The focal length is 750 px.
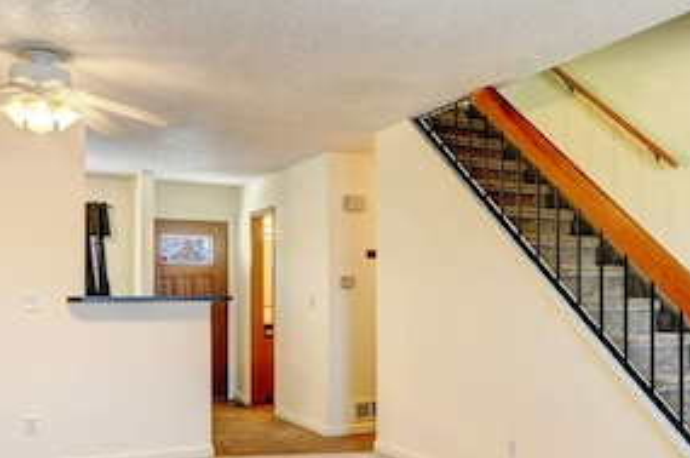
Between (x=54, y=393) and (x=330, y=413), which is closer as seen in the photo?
(x=54, y=393)

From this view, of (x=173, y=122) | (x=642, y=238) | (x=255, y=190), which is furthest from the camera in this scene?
(x=255, y=190)

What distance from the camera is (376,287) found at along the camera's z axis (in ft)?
18.8

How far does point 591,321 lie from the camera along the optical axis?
3.57 m

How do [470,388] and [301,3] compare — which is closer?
[301,3]

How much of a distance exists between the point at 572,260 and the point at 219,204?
185 inches

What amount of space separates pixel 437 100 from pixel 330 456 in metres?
2.50

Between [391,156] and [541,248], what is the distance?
1.42m

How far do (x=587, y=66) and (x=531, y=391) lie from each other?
6.64 ft

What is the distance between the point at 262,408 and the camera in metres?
7.44

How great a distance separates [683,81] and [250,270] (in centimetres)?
486

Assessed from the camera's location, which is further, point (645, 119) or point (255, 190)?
point (255, 190)

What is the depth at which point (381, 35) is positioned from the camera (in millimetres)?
3461

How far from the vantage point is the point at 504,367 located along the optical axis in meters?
4.11

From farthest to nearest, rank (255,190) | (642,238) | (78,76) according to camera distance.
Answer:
(255,190) > (78,76) > (642,238)

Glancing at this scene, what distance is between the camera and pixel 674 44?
4.08 m

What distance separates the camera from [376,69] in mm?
3962

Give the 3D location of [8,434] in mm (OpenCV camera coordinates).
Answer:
(-2078, 1288, 4656)

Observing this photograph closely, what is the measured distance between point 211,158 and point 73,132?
5.31ft

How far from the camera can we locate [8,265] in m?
4.76

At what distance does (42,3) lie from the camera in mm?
3176

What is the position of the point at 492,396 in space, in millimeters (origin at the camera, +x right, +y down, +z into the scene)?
(851, 963, 4199)

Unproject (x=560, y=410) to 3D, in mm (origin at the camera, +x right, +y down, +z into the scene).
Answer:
(1091, 920, 3673)
